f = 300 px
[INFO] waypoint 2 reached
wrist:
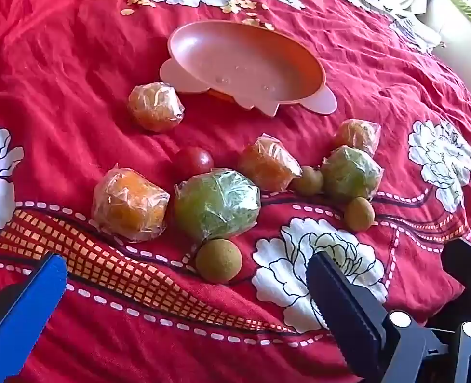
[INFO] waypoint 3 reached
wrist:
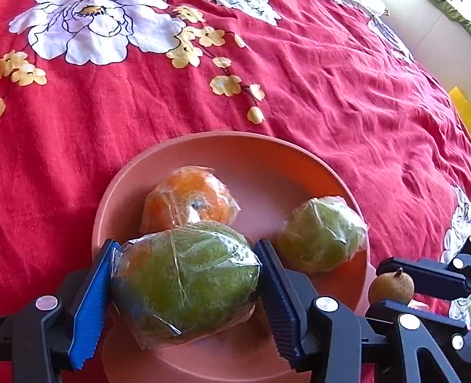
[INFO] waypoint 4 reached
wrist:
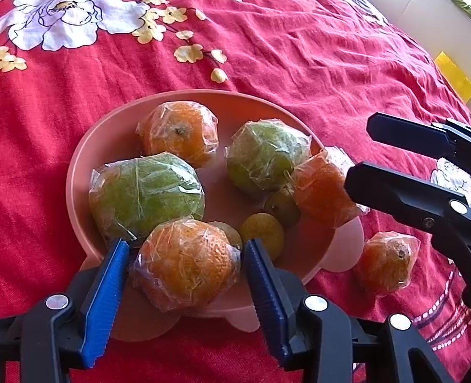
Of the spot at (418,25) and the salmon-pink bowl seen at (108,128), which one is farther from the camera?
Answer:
spot at (418,25)
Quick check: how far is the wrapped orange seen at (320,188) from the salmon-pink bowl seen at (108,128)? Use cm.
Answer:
11.8
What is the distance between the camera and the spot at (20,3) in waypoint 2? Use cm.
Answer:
23.2
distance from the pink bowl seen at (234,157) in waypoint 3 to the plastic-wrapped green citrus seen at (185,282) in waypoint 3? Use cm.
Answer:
9.4
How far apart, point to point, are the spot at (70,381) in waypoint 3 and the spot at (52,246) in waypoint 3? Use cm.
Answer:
6.3
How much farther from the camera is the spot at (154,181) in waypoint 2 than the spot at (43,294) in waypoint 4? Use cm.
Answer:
8.1
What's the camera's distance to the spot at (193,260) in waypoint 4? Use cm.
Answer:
10.4
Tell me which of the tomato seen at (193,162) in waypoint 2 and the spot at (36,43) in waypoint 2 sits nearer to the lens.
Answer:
tomato seen at (193,162) in waypoint 2
